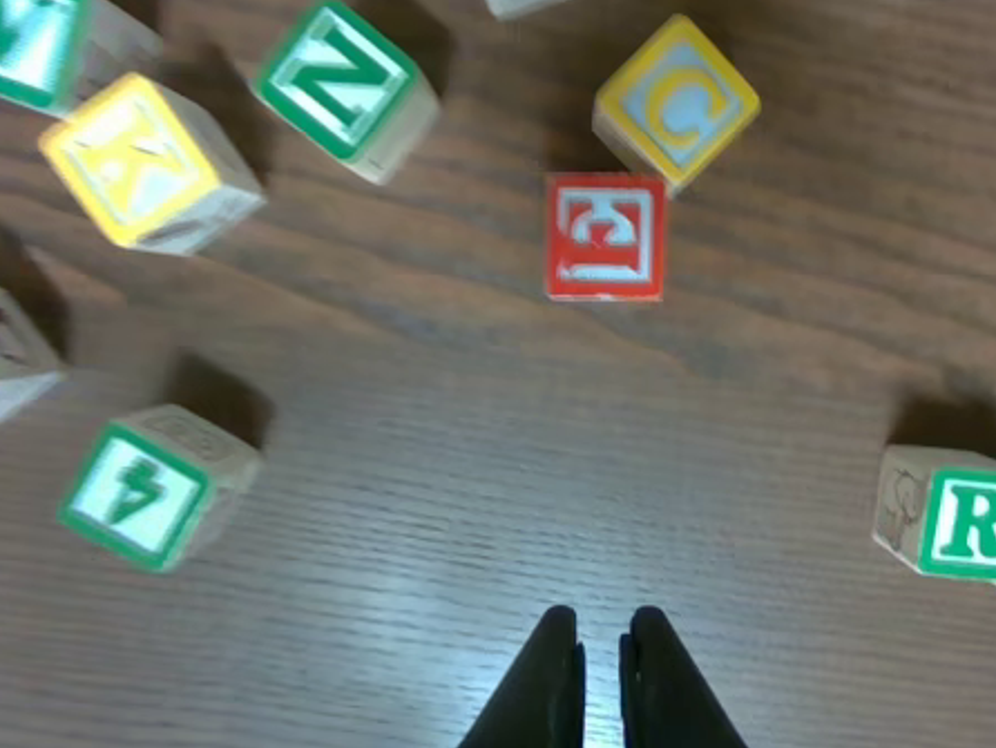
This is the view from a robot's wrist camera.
Input: What's the depth of the wooden block at [141, 155] in this frame?
Output: 170 millimetres.
Input: How wide must the gripper open to fit around the wooden block at [141, 155]?
Output: 37 millimetres.
Input: Need depth of the green-framed cube at [347, 88] from the camera.
Output: 171 millimetres.
